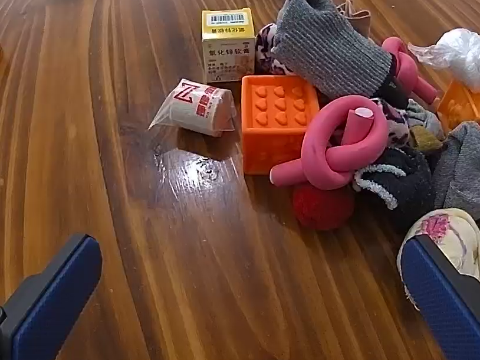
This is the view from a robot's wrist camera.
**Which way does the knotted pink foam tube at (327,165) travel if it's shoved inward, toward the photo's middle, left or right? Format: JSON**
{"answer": "left"}

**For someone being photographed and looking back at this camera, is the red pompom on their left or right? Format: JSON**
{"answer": "left"}

